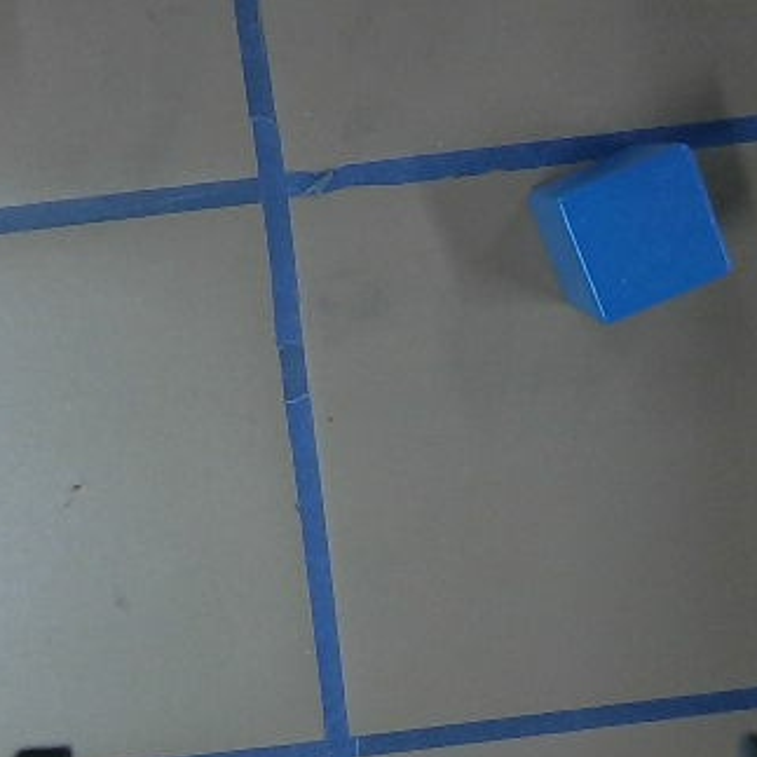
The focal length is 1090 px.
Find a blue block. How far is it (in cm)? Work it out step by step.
Position in the image: (629, 226)
Edges: (604, 162), (660, 301)
Apparent size = √((660 − 604)² + (301 − 162)²) = 150 px
Actual size ≈ 5.3 cm
Depth = focal length × actual size / apparent size = 1090 × 5.3 / 150 = 38.5 cm
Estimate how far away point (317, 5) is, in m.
0.408
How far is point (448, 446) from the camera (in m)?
0.443
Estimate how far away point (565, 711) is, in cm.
46.8
